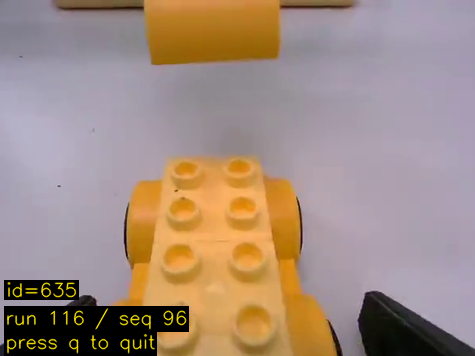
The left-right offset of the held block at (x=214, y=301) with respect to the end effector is 0.4 centimetres left.
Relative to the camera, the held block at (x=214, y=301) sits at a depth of 7.0 centimetres.
